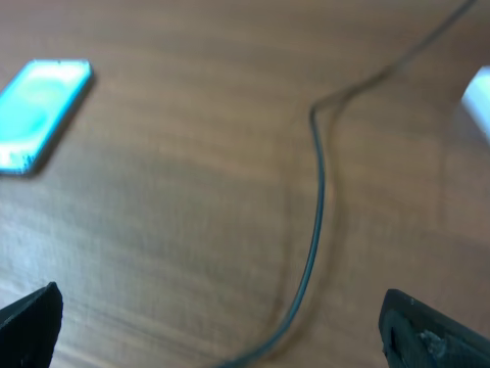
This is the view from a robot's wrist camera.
(1) Estimate how much forward motion is left before the fingertips come level with the phone at (3, 144). [inches]
Solution: 6.7 inches.
(2) Compared with the jaws, is the phone at (3, 144) on the left or the right?
Solution: Left.
